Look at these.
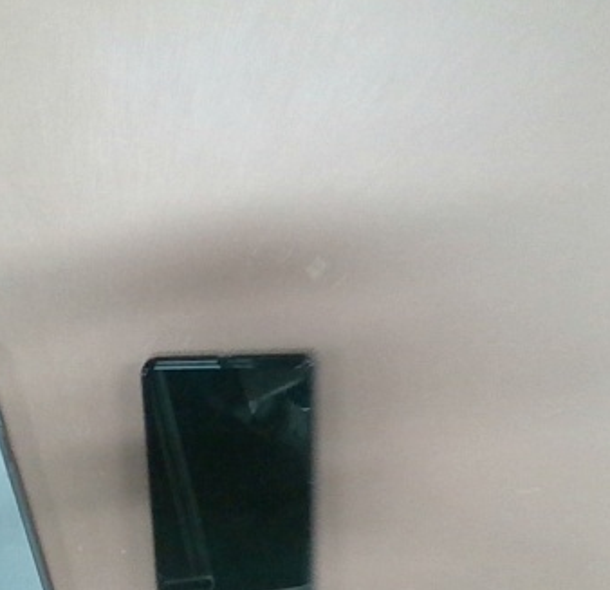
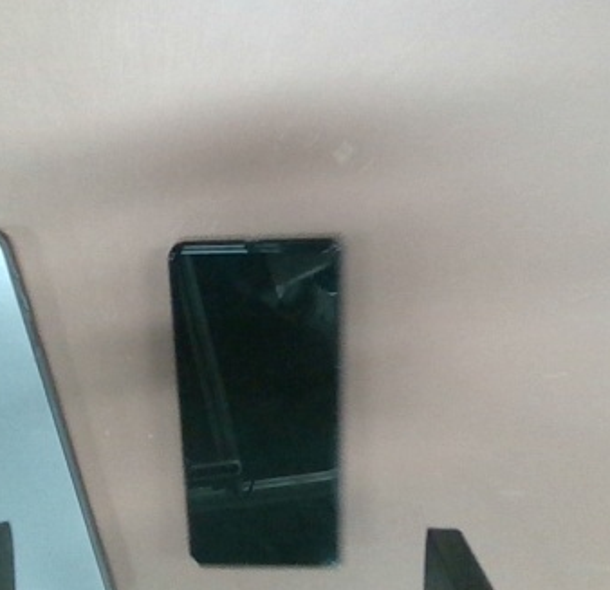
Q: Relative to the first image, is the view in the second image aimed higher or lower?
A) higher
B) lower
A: B
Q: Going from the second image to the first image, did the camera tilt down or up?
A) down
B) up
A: B
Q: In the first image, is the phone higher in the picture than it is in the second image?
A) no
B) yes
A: A
